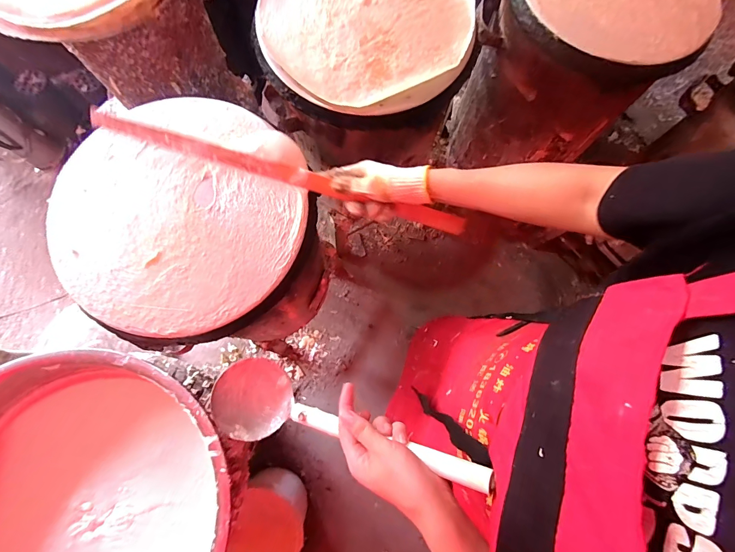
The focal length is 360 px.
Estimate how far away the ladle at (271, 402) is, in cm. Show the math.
Endpoints: (211, 411), (493, 472)
Actual size ~ 31.2 cm
Size in pixels = sqrt((493 - 211)**2 + (472 - 411)**2) = 289 px
Depth = focal length * actual size / size in pixels = 360 * 31.2 / 289 = 38.9 cm
